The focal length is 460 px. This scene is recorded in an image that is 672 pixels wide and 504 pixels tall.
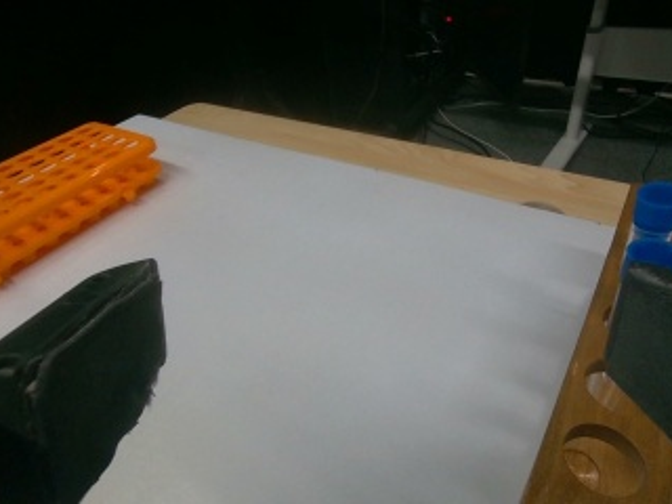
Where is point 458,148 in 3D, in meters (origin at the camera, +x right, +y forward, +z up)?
(0.461, 1.710, 0.390)

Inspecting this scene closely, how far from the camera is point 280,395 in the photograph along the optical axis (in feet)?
0.882

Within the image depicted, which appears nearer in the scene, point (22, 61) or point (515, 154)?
point (22, 61)

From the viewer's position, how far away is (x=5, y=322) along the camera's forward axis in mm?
347

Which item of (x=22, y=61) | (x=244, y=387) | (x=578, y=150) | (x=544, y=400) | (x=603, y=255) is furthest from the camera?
(x=578, y=150)

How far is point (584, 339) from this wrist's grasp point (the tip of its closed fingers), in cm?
10.8

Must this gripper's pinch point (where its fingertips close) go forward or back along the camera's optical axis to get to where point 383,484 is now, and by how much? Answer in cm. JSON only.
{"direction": "forward", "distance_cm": 11.0}

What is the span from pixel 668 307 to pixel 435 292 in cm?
24.4

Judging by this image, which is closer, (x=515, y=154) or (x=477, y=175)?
(x=477, y=175)

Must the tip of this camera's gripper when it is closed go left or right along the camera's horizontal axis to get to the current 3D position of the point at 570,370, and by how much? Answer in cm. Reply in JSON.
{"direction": "right", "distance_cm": 7.5}

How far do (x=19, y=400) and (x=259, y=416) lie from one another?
0.723 feet

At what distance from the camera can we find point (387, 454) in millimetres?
234

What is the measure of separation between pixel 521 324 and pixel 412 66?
1609mm

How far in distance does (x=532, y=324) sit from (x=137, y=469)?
0.243 metres

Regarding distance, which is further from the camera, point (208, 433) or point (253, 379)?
point (253, 379)

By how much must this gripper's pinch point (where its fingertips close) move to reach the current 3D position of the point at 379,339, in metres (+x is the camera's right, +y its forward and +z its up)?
(0.018, 0.178, -0.049)

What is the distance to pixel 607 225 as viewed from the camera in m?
0.344

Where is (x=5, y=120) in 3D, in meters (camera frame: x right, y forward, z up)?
(-0.704, 0.965, 0.280)

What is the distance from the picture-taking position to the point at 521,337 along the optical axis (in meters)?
0.278

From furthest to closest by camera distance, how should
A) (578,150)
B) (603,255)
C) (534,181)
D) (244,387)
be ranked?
(578,150) → (534,181) → (603,255) → (244,387)

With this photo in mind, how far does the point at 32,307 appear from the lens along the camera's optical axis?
1.172ft

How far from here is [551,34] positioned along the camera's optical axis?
1802mm

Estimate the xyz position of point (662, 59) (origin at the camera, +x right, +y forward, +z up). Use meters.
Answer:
(0.985, 1.361, 0.580)

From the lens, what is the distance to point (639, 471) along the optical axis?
135 mm

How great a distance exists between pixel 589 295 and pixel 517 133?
63.42 inches

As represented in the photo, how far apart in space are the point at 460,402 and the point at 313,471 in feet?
0.286

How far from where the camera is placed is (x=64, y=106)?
42.25 inches
